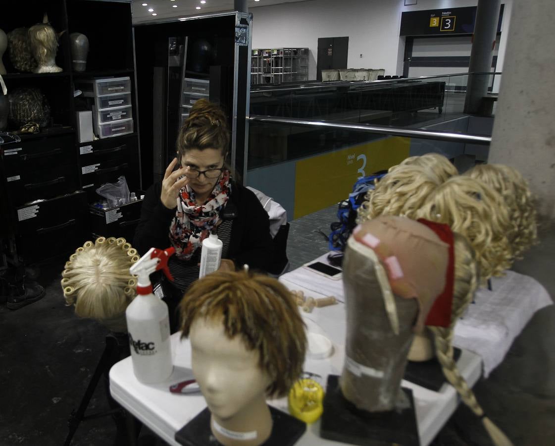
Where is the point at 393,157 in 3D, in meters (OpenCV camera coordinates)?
(0.70, -0.39, 2.62)

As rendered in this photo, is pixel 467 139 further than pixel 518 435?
Yes

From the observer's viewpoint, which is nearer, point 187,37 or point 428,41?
point 187,37

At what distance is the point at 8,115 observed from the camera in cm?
281

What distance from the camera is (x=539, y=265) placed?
130 cm

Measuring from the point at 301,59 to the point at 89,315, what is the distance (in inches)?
532

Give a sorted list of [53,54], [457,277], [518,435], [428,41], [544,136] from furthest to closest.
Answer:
1. [428,41]
2. [53,54]
3. [544,136]
4. [518,435]
5. [457,277]

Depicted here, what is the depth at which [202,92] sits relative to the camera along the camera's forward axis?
306cm

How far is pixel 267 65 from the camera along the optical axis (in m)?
12.8

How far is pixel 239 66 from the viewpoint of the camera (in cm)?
258

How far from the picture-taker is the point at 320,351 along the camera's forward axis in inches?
37.9

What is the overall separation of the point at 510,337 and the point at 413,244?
0.69 metres

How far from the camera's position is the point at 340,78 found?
10.1m

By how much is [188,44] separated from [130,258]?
2.34m

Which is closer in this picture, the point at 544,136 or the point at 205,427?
the point at 205,427

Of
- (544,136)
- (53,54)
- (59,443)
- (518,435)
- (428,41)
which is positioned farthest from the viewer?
(428,41)

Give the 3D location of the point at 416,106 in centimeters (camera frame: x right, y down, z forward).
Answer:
(175, -146, 547)

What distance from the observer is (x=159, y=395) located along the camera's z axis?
85 centimetres

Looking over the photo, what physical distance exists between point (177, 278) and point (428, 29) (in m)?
11.7

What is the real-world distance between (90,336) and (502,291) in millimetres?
2041

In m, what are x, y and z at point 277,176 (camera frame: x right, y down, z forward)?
(0.00, -0.38, 3.55)

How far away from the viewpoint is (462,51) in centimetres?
1153

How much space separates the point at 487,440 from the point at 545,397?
0.48m
